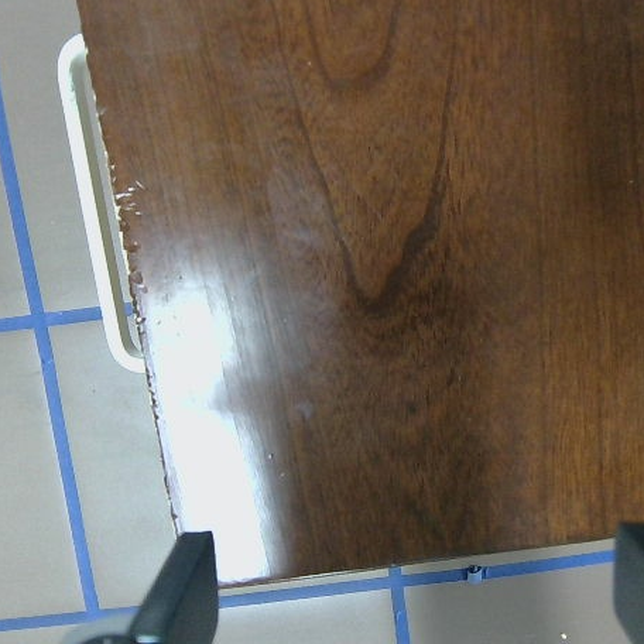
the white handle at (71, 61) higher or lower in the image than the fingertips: higher
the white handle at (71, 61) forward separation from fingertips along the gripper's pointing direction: 17 cm
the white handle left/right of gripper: left
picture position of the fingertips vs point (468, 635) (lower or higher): higher
